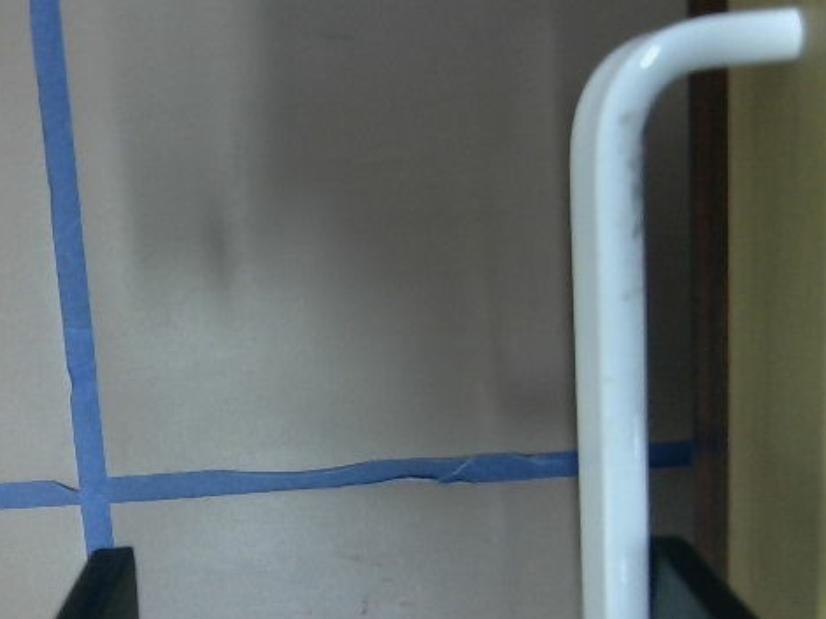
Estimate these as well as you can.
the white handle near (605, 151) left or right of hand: right
